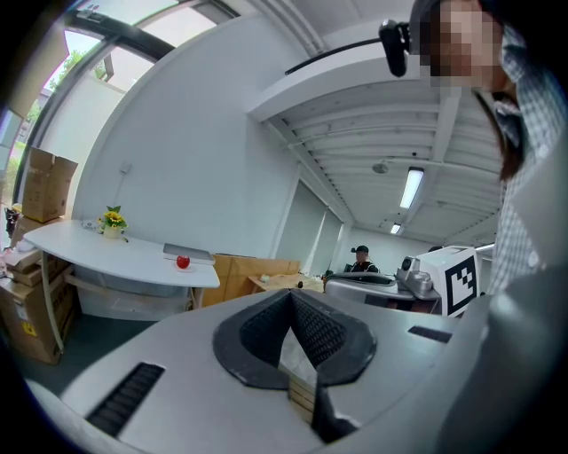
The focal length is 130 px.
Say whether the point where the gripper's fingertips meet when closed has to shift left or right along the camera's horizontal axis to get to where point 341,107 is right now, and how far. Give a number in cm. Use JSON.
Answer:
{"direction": "right", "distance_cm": 62.3}

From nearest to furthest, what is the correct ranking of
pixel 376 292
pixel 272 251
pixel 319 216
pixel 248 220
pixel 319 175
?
1. pixel 376 292
2. pixel 248 220
3. pixel 272 251
4. pixel 319 175
5. pixel 319 216

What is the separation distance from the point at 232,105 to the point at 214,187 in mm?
976

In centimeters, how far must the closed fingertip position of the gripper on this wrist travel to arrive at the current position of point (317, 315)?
3.8

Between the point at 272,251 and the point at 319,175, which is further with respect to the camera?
the point at 319,175

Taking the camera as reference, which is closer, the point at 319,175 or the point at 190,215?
the point at 190,215

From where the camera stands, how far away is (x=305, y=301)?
0.09 meters

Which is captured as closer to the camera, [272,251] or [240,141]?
[240,141]

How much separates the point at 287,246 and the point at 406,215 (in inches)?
131.57

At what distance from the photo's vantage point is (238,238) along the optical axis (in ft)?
5.17

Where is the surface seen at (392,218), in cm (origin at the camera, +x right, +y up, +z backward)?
(330.7, 21.8, -347.8)

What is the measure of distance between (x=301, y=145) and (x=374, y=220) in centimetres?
383.5

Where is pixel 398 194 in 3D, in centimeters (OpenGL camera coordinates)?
(236.5, 64.8, -226.1)

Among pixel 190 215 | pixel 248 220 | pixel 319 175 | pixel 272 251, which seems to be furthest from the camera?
pixel 319 175

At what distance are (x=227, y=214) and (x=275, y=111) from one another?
1.27m

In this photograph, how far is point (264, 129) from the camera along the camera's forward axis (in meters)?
1.53

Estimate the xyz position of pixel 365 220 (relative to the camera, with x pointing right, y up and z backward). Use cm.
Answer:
(300.0, 19.9, -459.7)

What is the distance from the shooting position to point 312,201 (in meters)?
3.07

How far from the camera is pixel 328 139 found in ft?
5.64

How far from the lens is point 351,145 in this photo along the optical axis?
5.452ft

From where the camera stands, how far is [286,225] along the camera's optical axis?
2.48 meters

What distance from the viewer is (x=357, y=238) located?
496.1 centimetres

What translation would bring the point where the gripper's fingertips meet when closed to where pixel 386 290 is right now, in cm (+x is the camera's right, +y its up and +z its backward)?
(10.9, -2.2, -1.4)

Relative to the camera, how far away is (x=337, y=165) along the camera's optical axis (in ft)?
7.38

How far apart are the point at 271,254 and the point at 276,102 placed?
77.81 inches

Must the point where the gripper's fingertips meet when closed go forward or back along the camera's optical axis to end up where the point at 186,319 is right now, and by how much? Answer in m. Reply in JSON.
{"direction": "back", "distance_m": 0.055}

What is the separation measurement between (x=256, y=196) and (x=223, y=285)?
115.5cm
